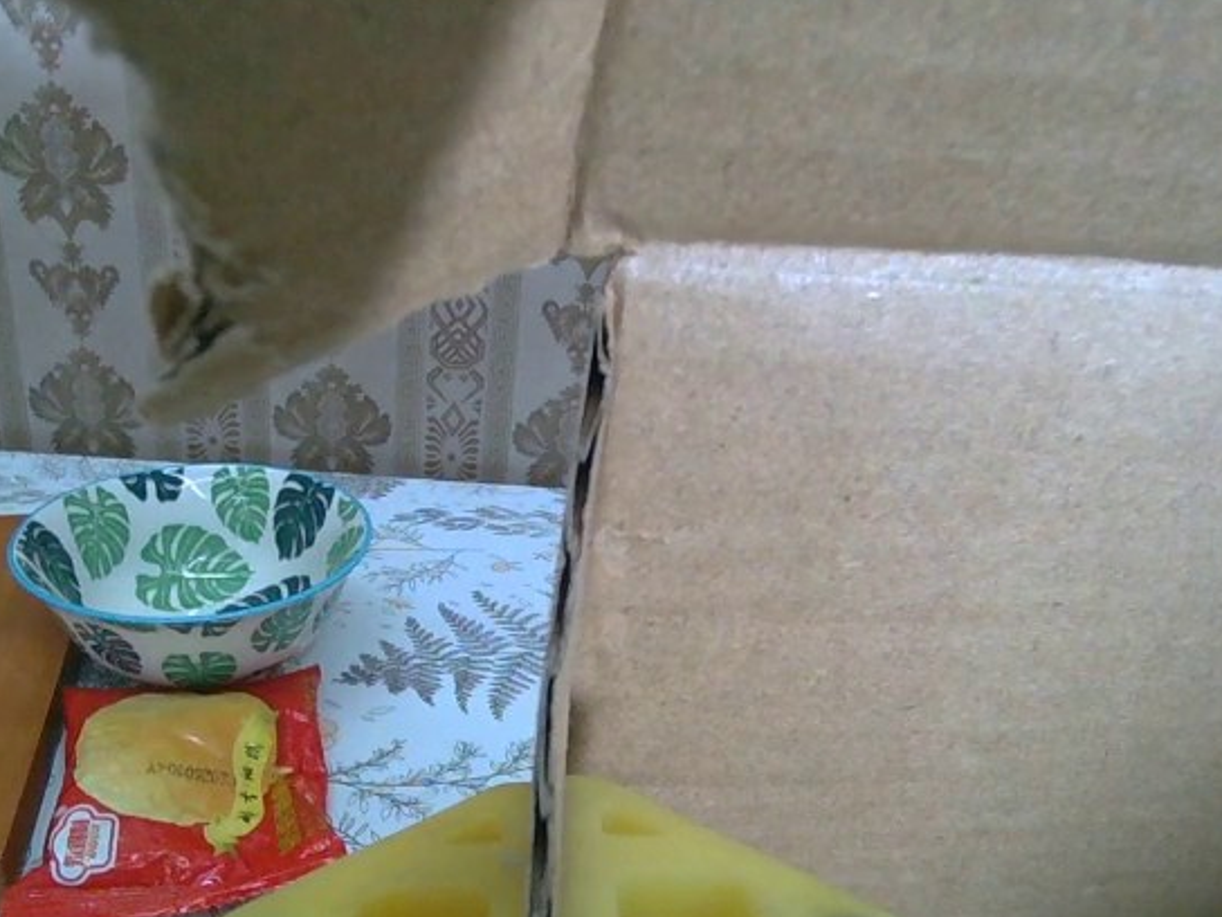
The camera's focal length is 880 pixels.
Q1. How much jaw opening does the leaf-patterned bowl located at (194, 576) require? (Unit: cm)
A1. 10.3 cm

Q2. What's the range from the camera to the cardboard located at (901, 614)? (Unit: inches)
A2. 3.4 in

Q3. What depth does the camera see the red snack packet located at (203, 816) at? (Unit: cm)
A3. 24.5 cm

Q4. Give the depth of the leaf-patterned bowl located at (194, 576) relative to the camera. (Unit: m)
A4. 0.360 m

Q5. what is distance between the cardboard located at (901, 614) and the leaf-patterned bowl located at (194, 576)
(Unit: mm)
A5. 326 mm

